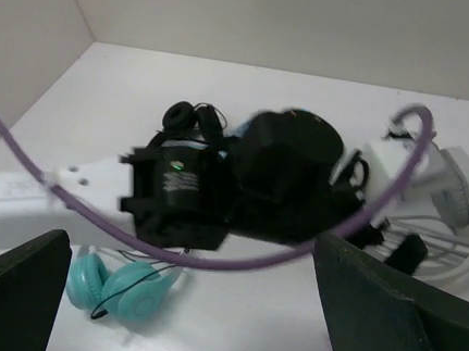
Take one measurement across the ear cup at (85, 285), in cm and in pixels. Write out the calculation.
Actual size ≈ 7.9 cm
Endpoints: (80, 308), (94, 253)
Size in pixels = √((94 - 80)² + (308 - 253)²) = 57 px
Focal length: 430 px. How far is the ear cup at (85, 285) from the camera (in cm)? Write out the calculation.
Distance from the camera = focal length × actual size / size in pixels = 430 × 7.9 / 57 = 59.6 cm
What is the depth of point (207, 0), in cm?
84.8
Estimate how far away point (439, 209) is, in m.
0.63
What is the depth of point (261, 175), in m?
0.31
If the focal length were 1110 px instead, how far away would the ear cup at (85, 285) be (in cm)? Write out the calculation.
Distance from the camera = focal length × actual size / size in pixels = 1110 × 7.9 / 57 = 153.8 cm
